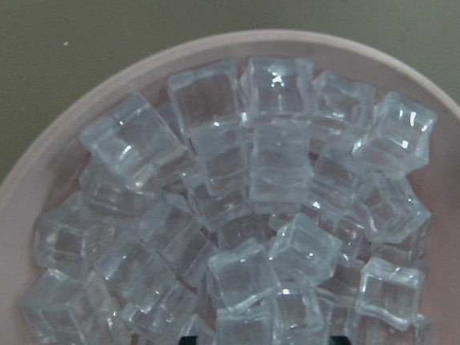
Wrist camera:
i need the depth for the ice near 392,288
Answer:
17.2 cm
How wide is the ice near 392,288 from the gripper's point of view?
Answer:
3.0 cm
